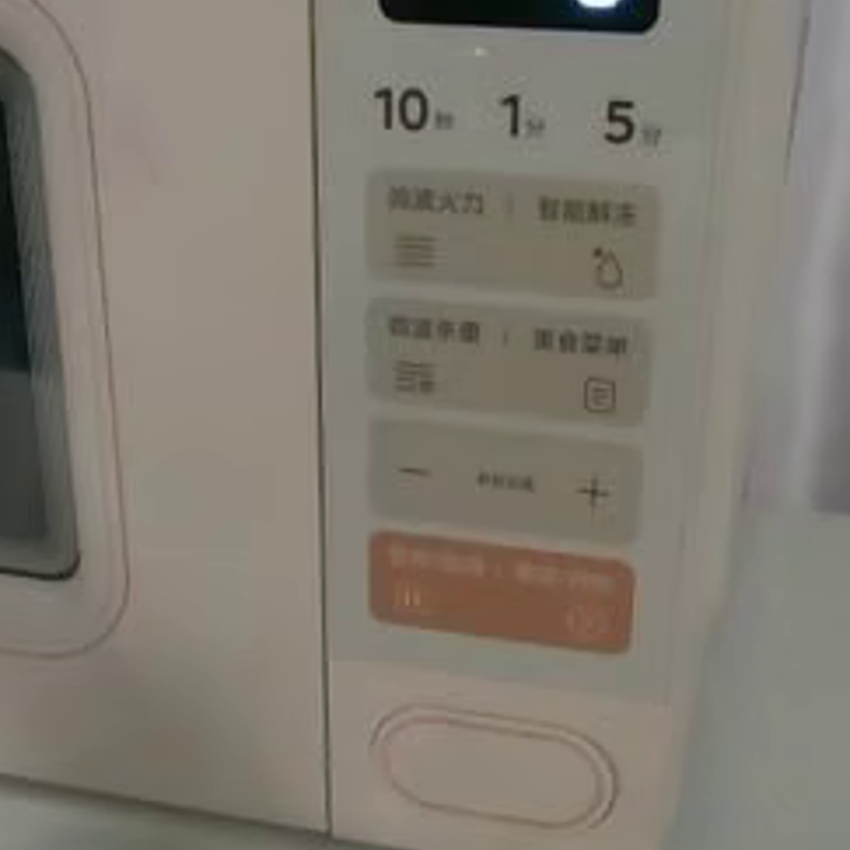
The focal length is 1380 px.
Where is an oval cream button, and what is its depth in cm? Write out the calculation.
Pixel: (491, 771)
Edge pixels: (371, 746), (613, 787)
Span in the image = sqrt((613 - 371)**2 + (787 - 746)**2) = 245 px
True span ~ 5.7 cm
Depth = focal length * true span / span in the image = 1380 * 5.7 / 245 = 32.1 cm
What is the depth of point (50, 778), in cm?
35.6
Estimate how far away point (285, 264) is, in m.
0.28
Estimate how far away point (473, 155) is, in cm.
26.5
